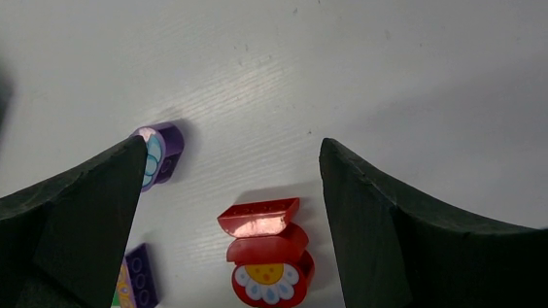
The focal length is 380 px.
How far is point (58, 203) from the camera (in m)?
0.082
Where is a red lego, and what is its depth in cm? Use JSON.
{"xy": [261, 219], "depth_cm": 29.9}
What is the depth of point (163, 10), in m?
0.356
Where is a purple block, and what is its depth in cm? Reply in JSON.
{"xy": [137, 285], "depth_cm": 36.1}
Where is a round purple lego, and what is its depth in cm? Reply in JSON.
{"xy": [160, 152], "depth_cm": 33.0}
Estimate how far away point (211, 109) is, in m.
0.344
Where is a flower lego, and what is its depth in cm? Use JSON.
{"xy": [268, 277], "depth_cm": 30.0}
